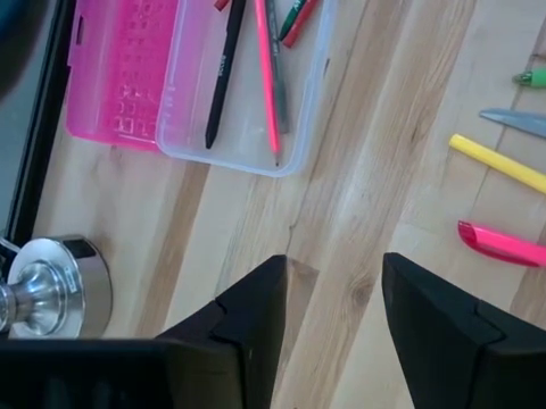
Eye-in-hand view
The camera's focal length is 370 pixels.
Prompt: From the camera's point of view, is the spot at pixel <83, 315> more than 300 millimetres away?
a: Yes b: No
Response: a

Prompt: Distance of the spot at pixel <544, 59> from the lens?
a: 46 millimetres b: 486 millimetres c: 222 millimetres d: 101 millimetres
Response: c

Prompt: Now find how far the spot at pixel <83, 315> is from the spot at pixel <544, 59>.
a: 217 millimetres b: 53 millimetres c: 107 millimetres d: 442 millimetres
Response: d

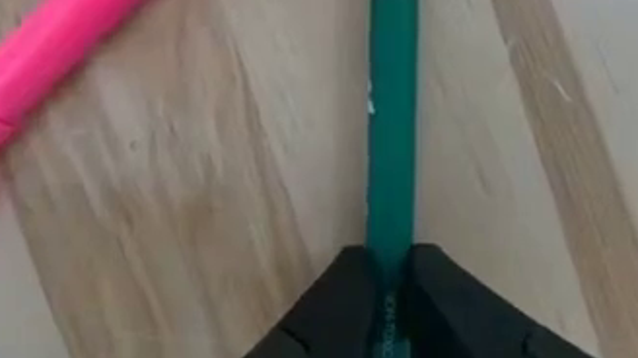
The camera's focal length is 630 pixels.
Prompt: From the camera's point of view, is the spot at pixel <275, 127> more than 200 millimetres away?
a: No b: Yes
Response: a

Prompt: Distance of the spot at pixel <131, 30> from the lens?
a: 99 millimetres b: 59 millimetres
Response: a

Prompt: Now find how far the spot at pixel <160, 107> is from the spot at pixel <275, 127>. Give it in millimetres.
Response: 18 millimetres

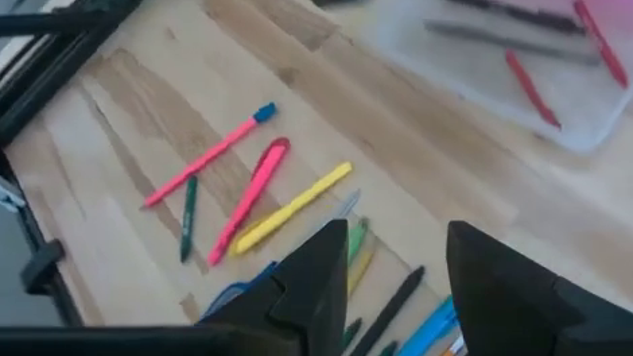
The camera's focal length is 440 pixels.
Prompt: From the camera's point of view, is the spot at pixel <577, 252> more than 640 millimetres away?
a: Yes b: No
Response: b

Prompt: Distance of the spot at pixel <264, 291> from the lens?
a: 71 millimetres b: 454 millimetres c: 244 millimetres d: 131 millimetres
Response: a

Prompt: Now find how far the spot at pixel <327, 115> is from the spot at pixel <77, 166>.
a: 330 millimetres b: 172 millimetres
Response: a

